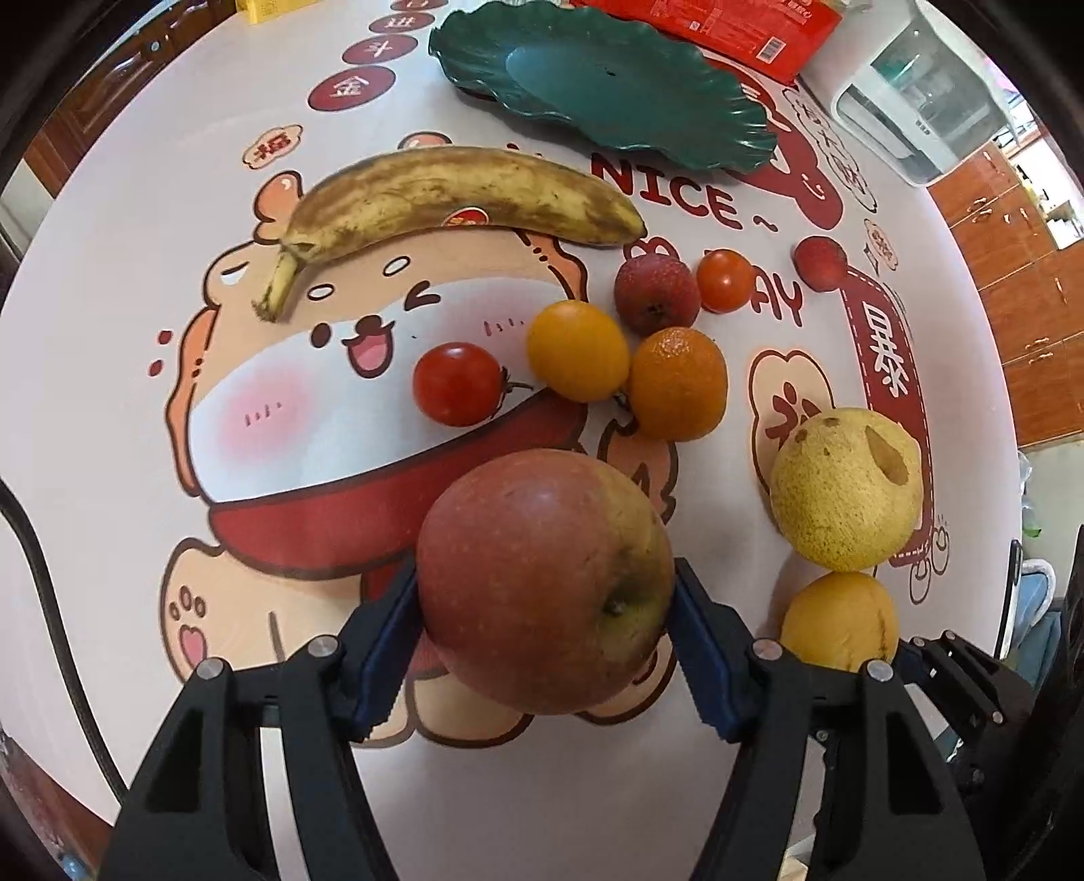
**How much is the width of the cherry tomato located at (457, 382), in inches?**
1.1 in

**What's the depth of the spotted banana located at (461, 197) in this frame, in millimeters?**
128 mm

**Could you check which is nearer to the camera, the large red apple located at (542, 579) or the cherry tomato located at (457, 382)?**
the large red apple

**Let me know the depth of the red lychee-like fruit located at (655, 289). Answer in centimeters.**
13.7 cm

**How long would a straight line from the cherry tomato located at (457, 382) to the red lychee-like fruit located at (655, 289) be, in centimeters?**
7.8 cm

